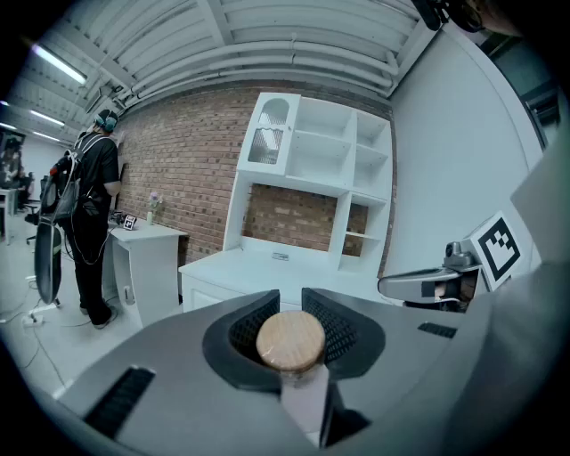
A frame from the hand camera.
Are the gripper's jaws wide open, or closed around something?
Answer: The gripper is closed around an object.
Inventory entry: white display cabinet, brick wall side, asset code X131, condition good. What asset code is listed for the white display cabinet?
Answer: The listed asset code is X131.
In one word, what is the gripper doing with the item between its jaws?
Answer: Holding
i need the depth for the round wooden cap at pixel (291, 338)
Report lengths in cm.
Answer: 6.4
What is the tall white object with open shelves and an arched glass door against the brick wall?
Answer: It is a white cabinet with shelves.
